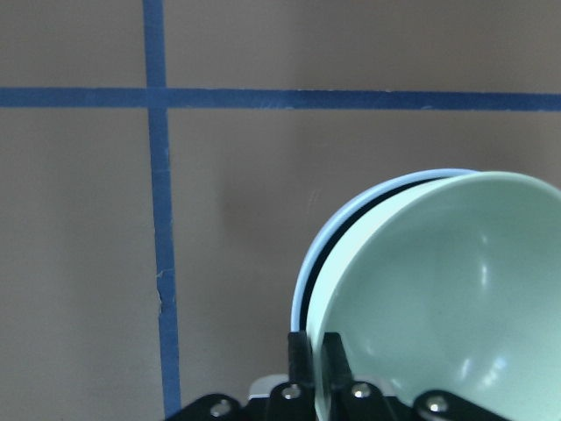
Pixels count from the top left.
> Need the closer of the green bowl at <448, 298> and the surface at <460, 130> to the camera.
the green bowl at <448, 298>
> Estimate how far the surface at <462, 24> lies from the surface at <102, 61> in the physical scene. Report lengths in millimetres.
189mm
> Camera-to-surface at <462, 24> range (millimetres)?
217mm
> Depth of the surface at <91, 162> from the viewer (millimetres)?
215mm
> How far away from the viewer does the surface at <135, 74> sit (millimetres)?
209mm
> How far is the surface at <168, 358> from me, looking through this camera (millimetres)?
237mm
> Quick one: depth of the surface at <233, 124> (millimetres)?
217mm
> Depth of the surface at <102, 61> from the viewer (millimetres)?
207mm
